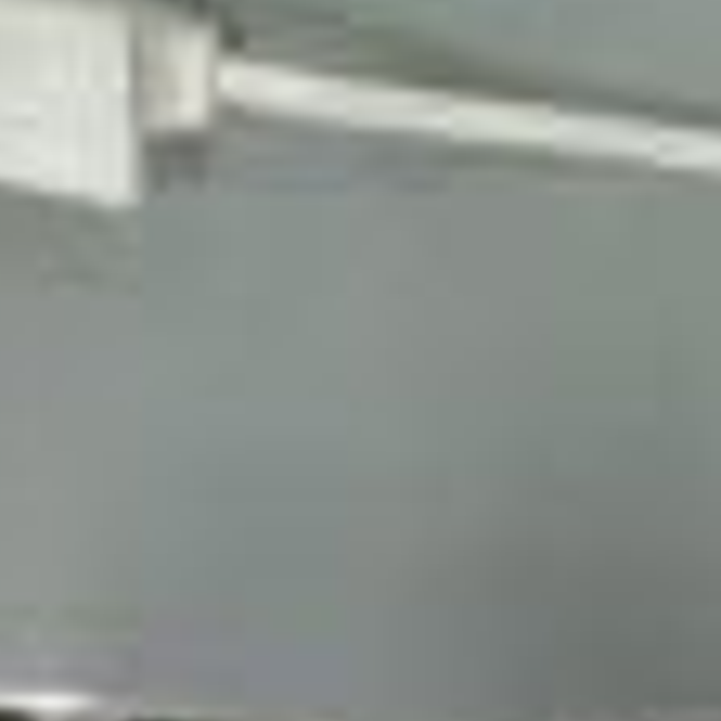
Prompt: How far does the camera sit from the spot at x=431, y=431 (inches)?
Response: 14

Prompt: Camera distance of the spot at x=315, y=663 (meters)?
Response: 0.37

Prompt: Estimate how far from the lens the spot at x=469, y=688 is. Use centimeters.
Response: 37

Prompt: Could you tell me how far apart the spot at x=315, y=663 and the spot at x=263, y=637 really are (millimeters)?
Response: 11

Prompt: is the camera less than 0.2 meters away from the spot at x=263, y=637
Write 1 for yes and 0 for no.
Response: 0

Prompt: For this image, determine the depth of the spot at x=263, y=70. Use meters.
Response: 0.31

